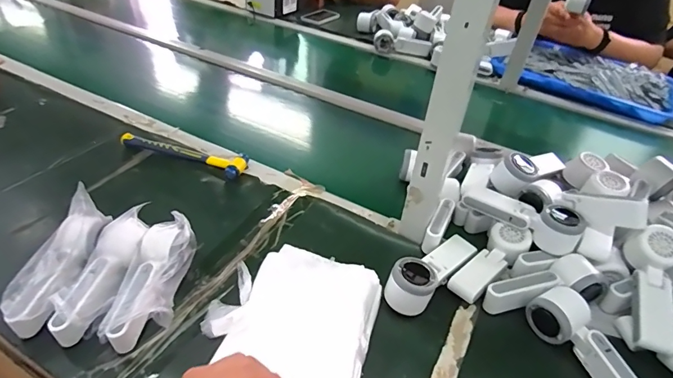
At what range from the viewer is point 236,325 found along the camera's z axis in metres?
0.458

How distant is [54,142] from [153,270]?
444 mm

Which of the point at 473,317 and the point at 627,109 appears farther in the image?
the point at 627,109

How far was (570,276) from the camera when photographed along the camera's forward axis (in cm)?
58.1

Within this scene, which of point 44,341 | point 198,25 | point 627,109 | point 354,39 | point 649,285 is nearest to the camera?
point 44,341

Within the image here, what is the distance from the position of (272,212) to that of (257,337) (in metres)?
0.255

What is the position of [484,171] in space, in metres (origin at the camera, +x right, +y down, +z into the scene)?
(0.257, -0.031, 0.727)

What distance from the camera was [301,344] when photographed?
0.473 m

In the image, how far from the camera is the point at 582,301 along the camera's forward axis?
528 millimetres

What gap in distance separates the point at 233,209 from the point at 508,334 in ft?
1.448

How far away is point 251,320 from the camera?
1.522 ft

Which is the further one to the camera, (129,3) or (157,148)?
(129,3)

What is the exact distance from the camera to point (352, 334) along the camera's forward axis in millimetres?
486

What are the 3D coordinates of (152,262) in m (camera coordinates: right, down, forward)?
(-0.235, 0.094, 0.534)

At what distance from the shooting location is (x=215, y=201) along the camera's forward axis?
2.258 feet

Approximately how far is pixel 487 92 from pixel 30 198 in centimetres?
105.8

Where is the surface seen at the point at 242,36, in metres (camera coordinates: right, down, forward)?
(-0.341, -0.554, 1.525)

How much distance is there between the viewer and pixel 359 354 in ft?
1.547

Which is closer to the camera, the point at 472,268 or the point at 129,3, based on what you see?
the point at 472,268

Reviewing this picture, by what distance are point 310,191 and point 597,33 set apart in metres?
1.037

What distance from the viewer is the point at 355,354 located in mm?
469

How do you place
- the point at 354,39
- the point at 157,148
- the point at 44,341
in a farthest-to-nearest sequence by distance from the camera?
1. the point at 354,39
2. the point at 157,148
3. the point at 44,341

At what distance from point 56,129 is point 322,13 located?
3.294 feet
